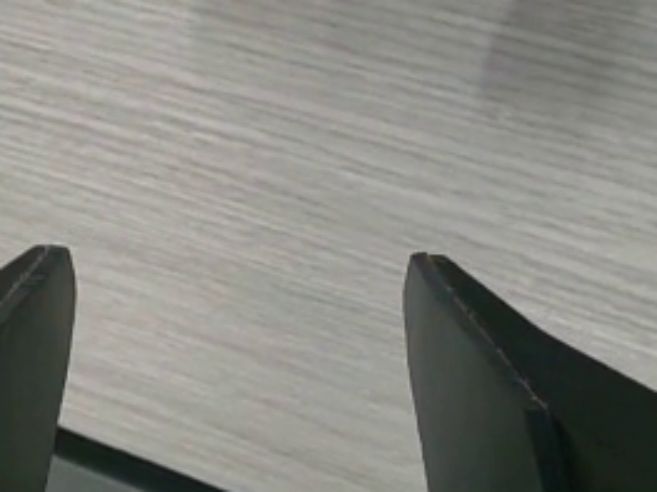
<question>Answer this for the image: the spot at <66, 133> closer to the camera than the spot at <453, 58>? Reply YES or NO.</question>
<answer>NO.</answer>
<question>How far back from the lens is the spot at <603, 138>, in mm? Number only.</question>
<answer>168</answer>
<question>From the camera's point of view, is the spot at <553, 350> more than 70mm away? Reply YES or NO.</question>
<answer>YES.</answer>
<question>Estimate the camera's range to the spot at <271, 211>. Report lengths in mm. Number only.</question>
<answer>206</answer>
